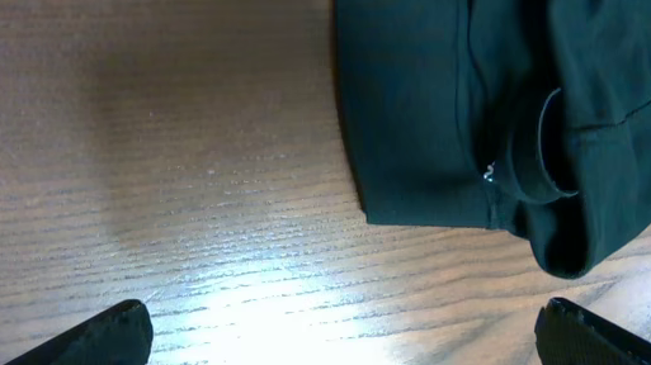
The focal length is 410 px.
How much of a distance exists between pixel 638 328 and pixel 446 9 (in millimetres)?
225

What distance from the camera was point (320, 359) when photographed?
0.632ft

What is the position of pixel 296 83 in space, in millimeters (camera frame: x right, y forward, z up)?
(-13, 183, 44)

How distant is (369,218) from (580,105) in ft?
0.37

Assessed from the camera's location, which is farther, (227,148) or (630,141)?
(630,141)

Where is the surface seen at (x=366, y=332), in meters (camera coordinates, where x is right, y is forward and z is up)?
(0.020, 0.198, -0.072)

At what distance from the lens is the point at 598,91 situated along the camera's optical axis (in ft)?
0.64

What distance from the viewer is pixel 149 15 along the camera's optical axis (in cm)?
16.7

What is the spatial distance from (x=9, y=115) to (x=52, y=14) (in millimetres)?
41

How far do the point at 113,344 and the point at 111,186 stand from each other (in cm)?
9.9

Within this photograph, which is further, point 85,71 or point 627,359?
point 85,71

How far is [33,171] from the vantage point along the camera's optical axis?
0.16 meters

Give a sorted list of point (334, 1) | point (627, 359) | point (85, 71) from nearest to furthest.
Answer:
point (627, 359) < point (85, 71) < point (334, 1)

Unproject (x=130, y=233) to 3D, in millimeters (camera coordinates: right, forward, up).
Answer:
(-78, 170, -21)

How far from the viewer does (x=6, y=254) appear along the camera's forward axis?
0.525 feet

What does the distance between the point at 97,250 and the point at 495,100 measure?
190mm

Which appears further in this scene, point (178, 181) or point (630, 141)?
point (630, 141)

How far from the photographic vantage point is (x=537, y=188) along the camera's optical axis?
18.2 cm

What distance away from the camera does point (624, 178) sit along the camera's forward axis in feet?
0.64

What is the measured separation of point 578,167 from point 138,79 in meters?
0.19

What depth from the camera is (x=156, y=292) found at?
174 mm

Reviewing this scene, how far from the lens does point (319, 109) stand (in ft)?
0.61

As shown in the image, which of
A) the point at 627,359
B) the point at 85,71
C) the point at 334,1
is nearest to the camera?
the point at 627,359
